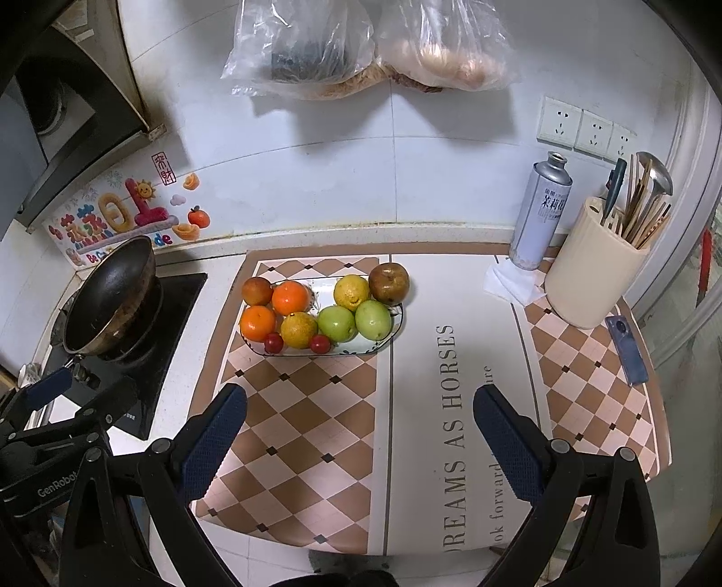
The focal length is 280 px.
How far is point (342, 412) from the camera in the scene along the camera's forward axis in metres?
0.37

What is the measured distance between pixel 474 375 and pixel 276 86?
516 millimetres

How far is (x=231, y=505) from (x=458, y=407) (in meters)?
0.36

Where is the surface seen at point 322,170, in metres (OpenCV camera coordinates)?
(-0.066, -0.244, 0.457)

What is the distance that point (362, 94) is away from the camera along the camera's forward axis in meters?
0.34

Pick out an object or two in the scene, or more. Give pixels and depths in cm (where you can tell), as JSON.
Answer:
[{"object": "black wok", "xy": [109, 293]}, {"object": "white patterned oval plate", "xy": [388, 332], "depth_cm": 40.1}, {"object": "utensil holder", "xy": [590, 279], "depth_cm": 33.0}, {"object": "spray can", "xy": [541, 212], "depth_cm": 39.0}, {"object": "phone", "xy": [627, 342]}]

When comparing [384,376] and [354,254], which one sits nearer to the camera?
[384,376]

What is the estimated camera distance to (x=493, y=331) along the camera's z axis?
42.2 cm

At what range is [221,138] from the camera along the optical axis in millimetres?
391

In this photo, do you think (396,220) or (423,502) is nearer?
(423,502)

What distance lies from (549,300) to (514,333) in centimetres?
11.4

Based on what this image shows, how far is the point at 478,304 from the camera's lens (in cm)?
45.8

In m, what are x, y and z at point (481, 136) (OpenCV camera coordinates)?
(0.208, -0.287, 0.374)

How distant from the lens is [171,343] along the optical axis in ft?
1.53

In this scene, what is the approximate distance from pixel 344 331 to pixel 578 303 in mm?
403

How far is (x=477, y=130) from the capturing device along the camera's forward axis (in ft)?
1.20

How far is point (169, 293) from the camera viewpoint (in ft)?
1.82

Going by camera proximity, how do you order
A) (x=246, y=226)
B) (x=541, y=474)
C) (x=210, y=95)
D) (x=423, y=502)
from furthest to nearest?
(x=246, y=226)
(x=210, y=95)
(x=423, y=502)
(x=541, y=474)
